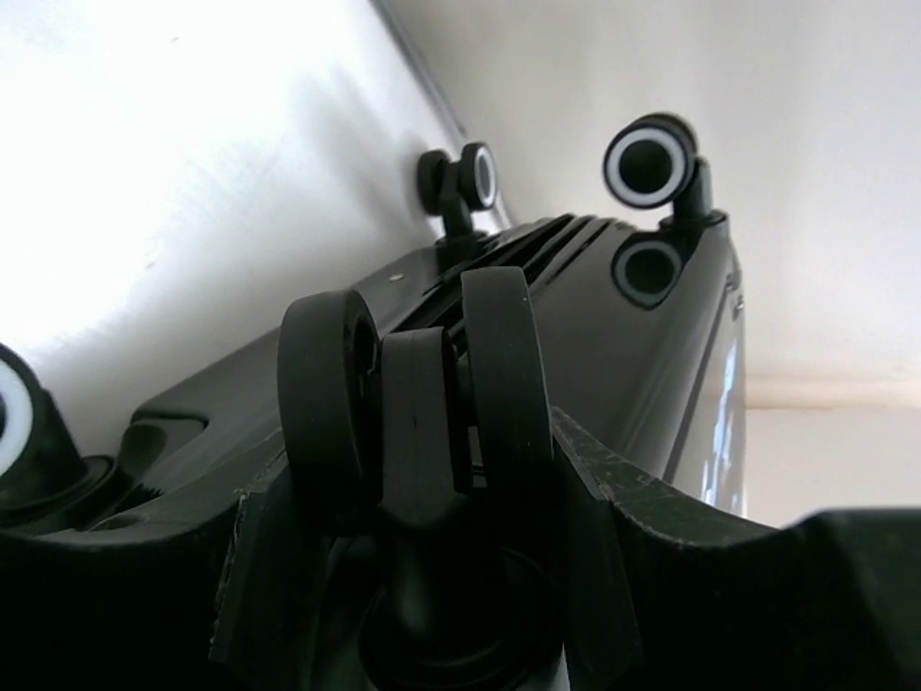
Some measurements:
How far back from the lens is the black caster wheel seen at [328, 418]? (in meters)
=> approx. 0.100 m
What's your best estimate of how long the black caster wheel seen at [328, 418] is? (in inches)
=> approx. 1.8 in
